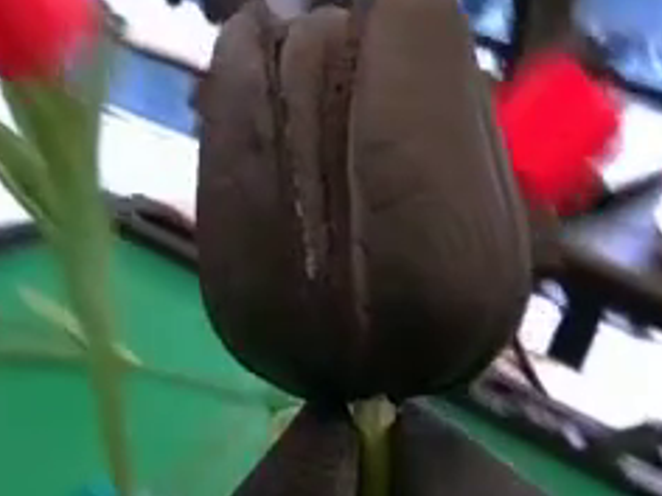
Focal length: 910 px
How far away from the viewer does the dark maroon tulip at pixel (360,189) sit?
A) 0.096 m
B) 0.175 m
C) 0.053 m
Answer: A)
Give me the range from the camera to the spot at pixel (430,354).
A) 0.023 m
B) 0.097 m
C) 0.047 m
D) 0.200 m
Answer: B)
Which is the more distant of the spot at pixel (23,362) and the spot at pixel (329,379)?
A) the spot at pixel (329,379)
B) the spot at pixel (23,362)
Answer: B)
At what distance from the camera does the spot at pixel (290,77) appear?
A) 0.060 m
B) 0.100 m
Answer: B)
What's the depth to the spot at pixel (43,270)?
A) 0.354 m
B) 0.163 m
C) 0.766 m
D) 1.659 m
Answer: C)
